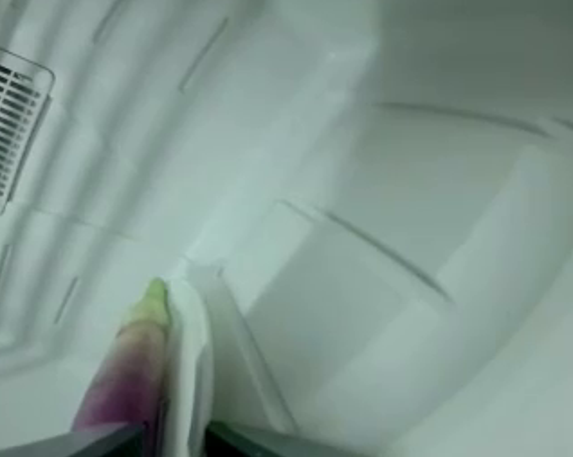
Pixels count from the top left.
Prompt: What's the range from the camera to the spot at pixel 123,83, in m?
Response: It's 0.147 meters away.

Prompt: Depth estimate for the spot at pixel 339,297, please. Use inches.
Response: 4.2 inches, roughly.

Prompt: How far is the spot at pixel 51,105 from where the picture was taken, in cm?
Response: That's 12.8 centimeters.

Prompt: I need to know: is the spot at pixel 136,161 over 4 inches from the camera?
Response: Yes.

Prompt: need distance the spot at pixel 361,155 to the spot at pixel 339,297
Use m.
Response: It's about 0.073 meters.

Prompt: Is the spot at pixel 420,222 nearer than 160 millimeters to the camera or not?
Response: Yes.

